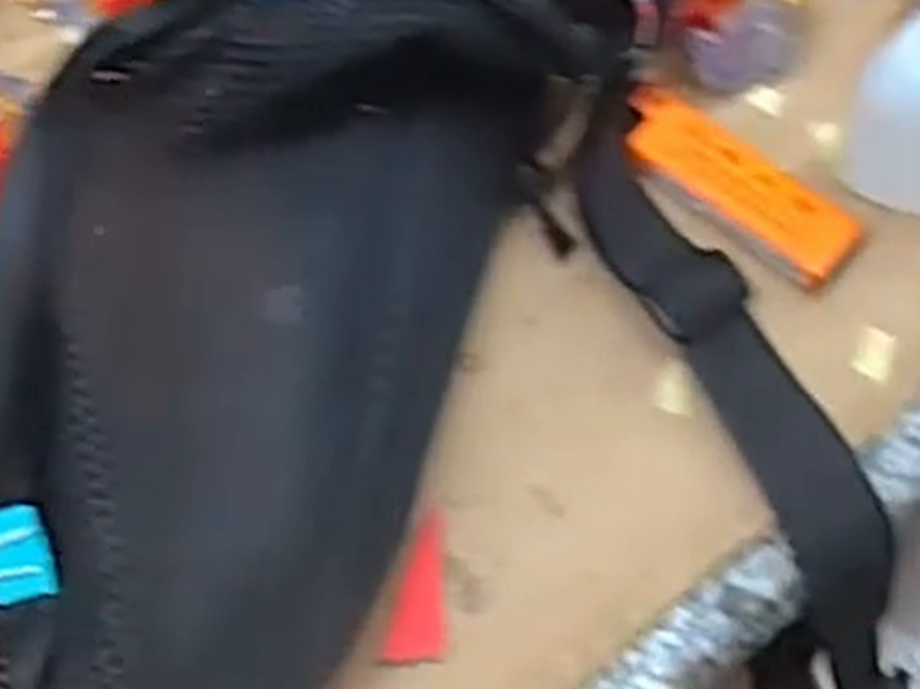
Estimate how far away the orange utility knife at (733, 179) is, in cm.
41.0
